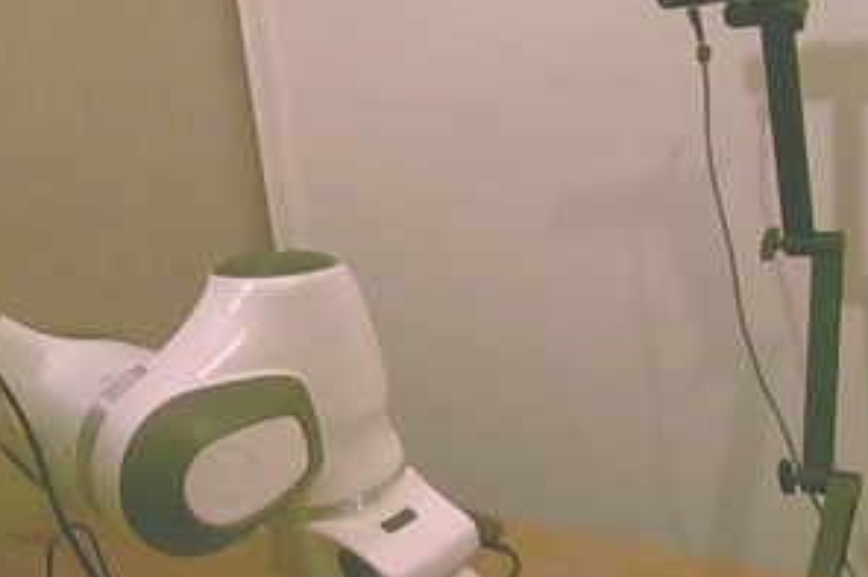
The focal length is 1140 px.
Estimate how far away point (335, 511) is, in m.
0.617
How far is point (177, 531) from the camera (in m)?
0.547
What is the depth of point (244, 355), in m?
0.572
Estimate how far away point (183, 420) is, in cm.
54.1
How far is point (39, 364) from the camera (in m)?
0.622
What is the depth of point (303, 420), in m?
0.573
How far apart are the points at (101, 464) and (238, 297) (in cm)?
10.7
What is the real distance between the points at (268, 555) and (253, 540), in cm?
1.5
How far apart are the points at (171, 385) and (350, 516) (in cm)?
13.0
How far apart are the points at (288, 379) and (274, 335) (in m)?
0.024
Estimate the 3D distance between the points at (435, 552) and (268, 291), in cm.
16.2
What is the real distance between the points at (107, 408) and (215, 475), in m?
0.066
